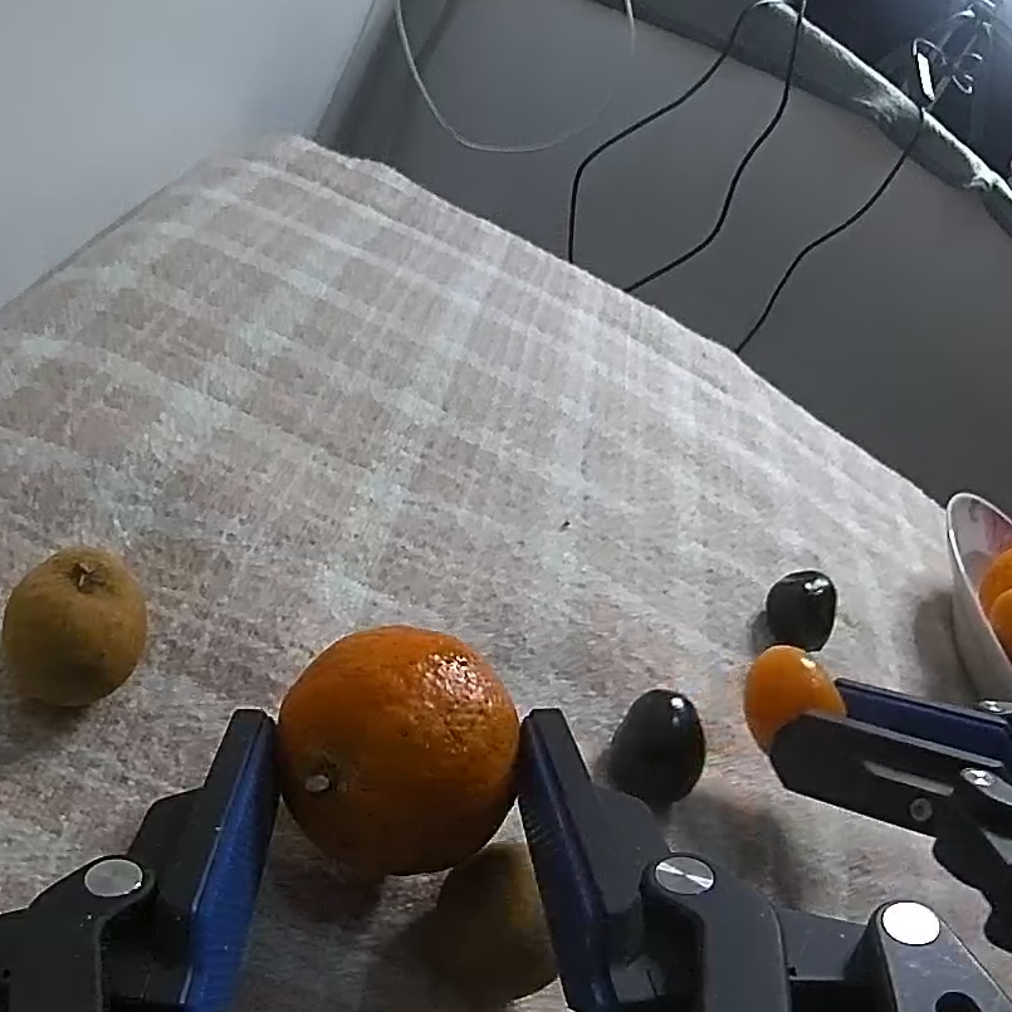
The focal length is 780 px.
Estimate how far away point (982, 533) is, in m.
0.307
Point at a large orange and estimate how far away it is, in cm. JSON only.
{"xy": [396, 737], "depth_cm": 10.4}
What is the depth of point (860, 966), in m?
0.063
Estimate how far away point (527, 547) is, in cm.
20.0
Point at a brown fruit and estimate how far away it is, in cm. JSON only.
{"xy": [74, 624], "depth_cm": 11.5}
